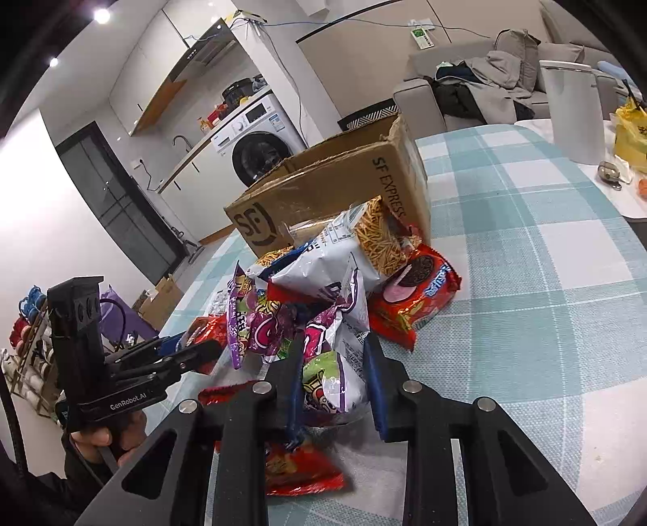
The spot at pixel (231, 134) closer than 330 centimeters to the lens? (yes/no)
Yes.
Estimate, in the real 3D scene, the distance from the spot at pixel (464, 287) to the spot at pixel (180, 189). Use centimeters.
Best guess: 258.3 centimeters.
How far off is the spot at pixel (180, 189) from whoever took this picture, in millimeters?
Roughly 1977 millimeters.
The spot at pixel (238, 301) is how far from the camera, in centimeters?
Around 18.3 centimeters.
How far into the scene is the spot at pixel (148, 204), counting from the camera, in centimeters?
200.0 centimeters from the camera.
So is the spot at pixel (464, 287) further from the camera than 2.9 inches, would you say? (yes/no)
Yes.
